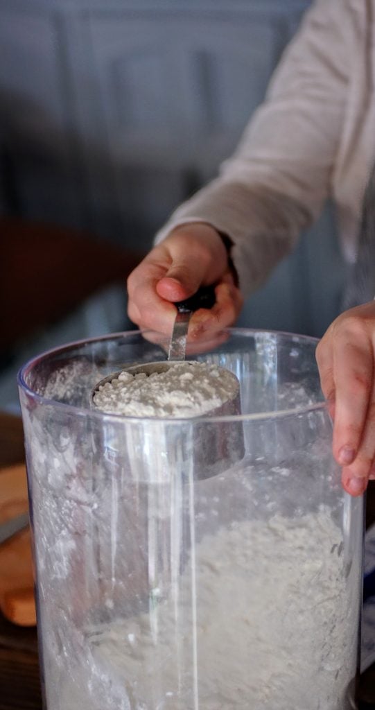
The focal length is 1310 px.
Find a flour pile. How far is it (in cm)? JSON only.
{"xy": [169, 392], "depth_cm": 75.0}
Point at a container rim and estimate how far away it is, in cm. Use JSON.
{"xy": [162, 419], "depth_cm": 69.4}
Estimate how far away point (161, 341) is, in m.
0.851
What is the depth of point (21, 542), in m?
0.943
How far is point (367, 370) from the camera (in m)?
0.733
